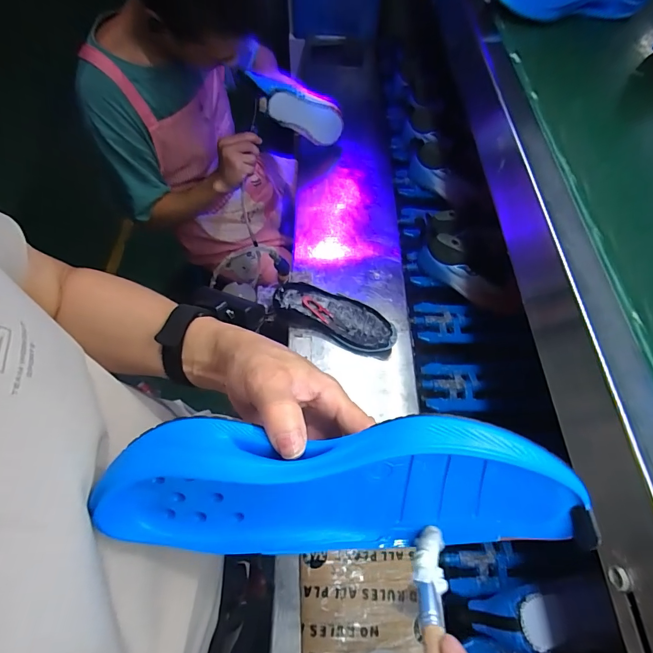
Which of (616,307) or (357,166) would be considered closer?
(616,307)

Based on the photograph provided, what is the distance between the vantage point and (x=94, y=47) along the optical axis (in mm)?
693

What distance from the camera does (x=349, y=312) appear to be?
0.763 meters

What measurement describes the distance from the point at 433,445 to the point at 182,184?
954mm

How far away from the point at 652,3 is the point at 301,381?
94.5 cm

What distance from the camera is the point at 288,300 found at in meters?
0.746

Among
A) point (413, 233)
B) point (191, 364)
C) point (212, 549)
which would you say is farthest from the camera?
point (413, 233)

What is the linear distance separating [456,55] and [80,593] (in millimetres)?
1251

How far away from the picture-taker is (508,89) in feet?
1.729

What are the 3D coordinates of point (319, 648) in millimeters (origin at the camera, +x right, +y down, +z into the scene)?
(-8, 430, 519)

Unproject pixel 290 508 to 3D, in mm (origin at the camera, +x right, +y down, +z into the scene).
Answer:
(-23, 116, 248)

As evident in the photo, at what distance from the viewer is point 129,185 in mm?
819

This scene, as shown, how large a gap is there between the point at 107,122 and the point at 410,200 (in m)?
0.713

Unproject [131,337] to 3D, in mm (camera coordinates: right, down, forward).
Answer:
(-175, 10, 349)

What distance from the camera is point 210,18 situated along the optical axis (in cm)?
60.4

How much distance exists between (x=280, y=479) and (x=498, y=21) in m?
0.761

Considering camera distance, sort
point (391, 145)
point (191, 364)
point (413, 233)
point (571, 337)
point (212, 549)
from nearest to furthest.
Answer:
1. point (212, 549)
2. point (191, 364)
3. point (571, 337)
4. point (413, 233)
5. point (391, 145)

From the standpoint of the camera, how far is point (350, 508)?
252 millimetres

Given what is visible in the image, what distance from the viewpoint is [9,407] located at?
19.6cm

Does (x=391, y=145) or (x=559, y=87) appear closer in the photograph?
(x=559, y=87)

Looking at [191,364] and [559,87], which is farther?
[559,87]

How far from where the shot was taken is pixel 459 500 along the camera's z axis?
0.793ft

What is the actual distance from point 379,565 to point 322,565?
82mm
